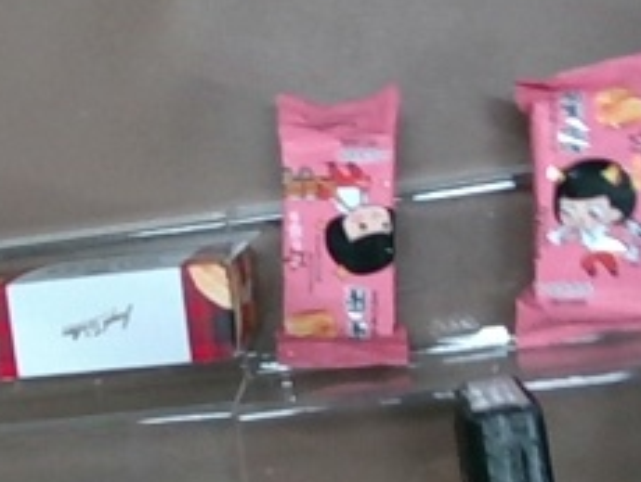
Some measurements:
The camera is 53.9 cm above the tabletop.
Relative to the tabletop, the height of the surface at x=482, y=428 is 14.6 cm.
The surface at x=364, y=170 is 6.8 cm above the tabletop.
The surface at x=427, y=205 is 0.0 cm above the tabletop.
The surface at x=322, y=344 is 6.1 cm above the tabletop.
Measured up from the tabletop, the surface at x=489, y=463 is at 14.5 cm.
